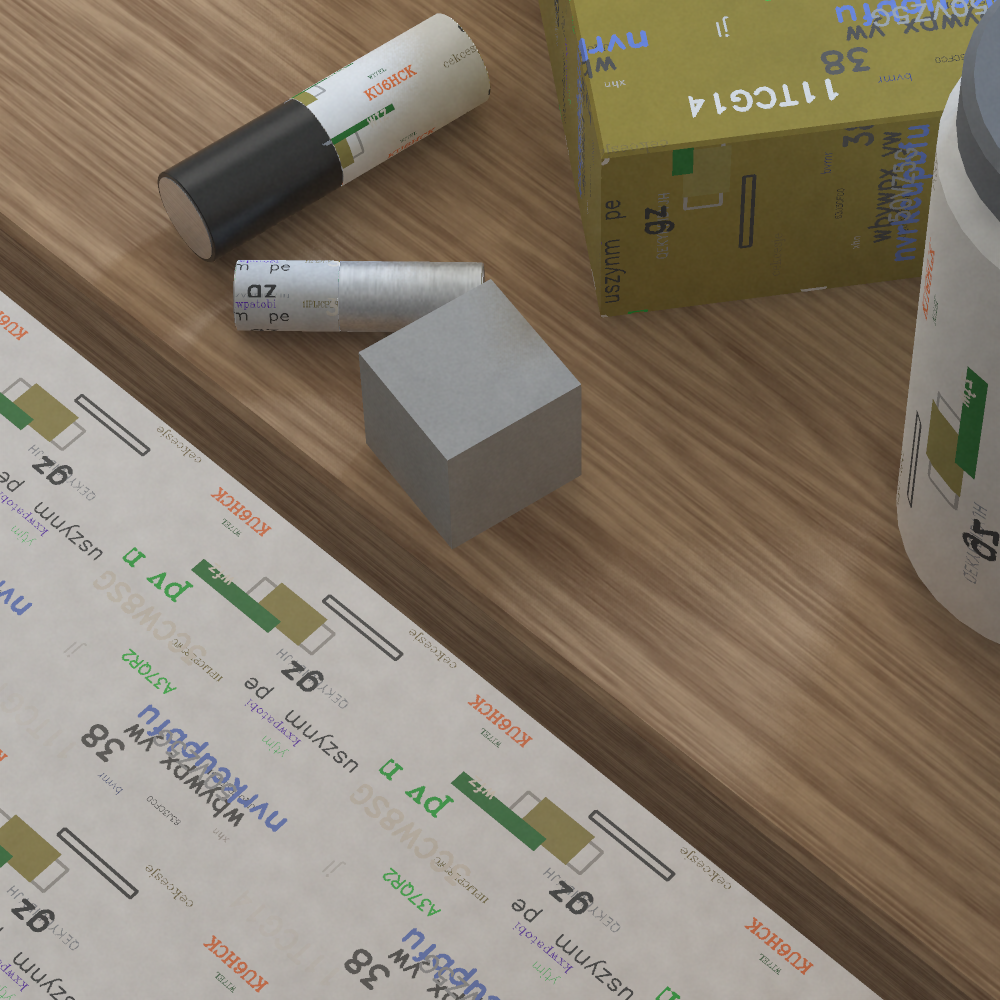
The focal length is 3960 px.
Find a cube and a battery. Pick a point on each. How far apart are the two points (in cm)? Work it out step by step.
Cube: at (471, 413), depth ≈ 75.3 cm
Battery: at (345, 293), depth ≈ 79.2 cm
Difference in the image plane ≈ 3.6 cm
Depth difference = 79.2 - 75.3 = 3.9 cm
Distance = √(difference in the image plane² + depth difference²) = √(3.6² + 3.9²) = 5.3 cm
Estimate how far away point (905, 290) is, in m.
0.806
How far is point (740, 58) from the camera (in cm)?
77.2
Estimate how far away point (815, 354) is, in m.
0.798
